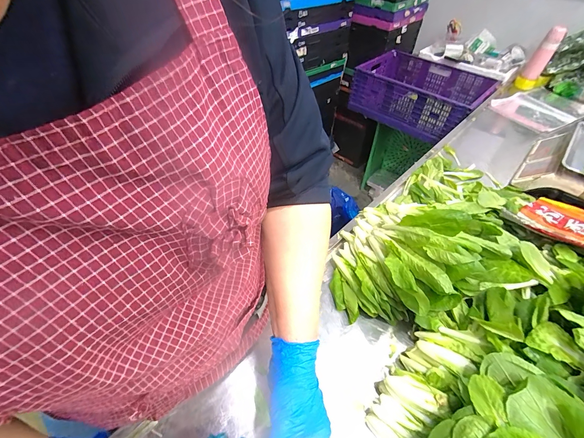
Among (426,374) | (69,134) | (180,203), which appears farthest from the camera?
(426,374)

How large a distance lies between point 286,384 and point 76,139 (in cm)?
29.3

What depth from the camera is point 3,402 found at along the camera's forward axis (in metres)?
0.156

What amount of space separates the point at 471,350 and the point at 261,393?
34.4 cm

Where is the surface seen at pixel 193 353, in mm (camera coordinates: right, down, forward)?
(-97, 132, 277)

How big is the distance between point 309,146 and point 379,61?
1.705 meters

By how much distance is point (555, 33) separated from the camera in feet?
3.883

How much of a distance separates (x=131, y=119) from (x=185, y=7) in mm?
75

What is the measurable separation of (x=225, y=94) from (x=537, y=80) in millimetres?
1711

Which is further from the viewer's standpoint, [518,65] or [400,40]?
[400,40]

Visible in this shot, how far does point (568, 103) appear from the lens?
4.019ft

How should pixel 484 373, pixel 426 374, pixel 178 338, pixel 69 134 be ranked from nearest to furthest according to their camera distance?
pixel 69 134 < pixel 178 338 < pixel 484 373 < pixel 426 374

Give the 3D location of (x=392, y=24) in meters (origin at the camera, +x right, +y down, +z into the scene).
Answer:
(0.525, -1.014, 1.463)

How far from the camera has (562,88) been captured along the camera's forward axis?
1267 mm

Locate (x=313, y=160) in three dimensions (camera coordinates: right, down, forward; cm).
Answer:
(2.4, -6.4, 30.8)

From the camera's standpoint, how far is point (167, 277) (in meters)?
0.195

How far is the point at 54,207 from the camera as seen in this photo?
0.447ft

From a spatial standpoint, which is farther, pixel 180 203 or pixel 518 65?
pixel 518 65

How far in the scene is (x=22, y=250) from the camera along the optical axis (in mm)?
141

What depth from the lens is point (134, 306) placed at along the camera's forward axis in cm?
18.3

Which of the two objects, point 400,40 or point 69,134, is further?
point 400,40

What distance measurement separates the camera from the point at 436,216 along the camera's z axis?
1.730ft

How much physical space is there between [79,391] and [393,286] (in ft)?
1.533
